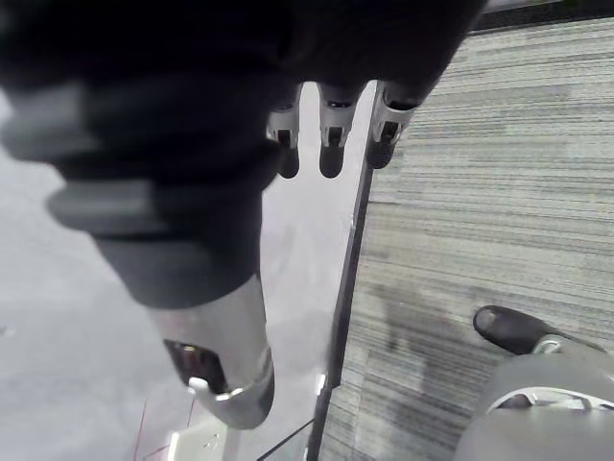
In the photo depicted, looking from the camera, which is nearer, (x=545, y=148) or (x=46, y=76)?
(x=46, y=76)

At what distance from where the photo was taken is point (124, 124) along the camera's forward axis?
4.1cm

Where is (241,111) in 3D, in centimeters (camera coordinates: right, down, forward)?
(-1.0, -2.1, 4.9)

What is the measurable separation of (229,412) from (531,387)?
0.235 m

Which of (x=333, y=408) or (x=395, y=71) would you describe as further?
(x=333, y=408)

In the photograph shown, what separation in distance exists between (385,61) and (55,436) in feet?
1.035

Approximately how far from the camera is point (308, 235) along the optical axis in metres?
0.504

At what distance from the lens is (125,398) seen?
260 millimetres

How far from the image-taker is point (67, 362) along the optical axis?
0.715 feet

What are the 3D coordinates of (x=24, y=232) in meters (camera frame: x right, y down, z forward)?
(-0.179, -0.004, 0.188)

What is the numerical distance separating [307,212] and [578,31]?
2.080ft

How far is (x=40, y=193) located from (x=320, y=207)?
0.398 meters

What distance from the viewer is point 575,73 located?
20.98 inches

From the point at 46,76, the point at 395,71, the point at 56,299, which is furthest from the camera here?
the point at 56,299

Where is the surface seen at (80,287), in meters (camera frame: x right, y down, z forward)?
(-0.166, 0.036, 0.220)

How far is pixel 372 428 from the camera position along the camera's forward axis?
59.3 cm

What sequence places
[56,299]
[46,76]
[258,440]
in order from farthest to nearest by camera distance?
[258,440]
[56,299]
[46,76]

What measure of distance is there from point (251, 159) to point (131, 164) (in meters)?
0.019

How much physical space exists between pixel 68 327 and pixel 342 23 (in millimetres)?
265

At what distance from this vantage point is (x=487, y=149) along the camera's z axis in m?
0.590

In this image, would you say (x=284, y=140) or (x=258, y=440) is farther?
(x=258, y=440)

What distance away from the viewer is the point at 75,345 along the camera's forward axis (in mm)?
221

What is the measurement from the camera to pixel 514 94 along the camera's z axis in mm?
581
